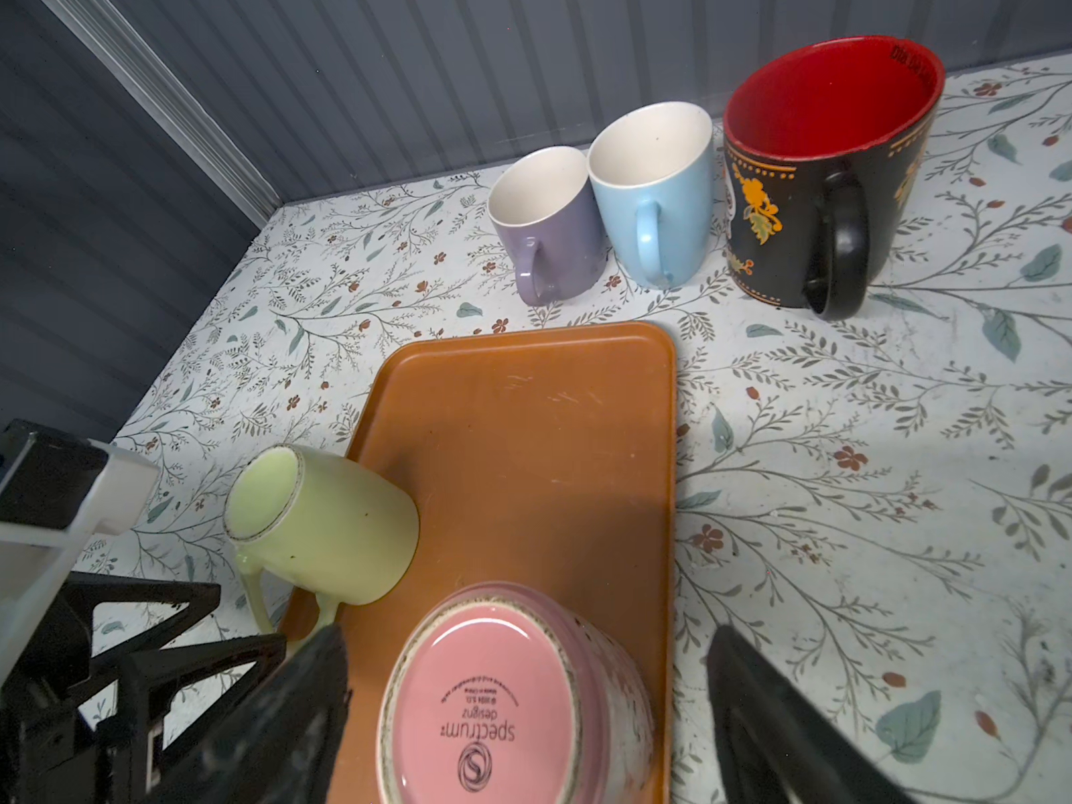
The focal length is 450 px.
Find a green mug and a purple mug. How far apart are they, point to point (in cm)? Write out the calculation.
Green mug: at (320, 523), depth ≈ 26.4 cm
Purple mug: at (557, 216), depth ≈ 32.9 cm
Gap in the image plane ≈ 24.0 cm
Depth gap = 32.9 - 26.4 = 6.5 cm
Distance = √(gap in the image plane² + depth gap²) = √(24.0² + 6.5²) = 24.9 cm
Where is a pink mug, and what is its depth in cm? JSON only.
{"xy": [517, 715], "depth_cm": 14.8}
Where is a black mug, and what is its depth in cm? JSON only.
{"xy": [829, 115], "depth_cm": 29.4}
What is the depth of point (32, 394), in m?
0.56
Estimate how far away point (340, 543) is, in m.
0.28
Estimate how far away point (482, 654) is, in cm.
16.1
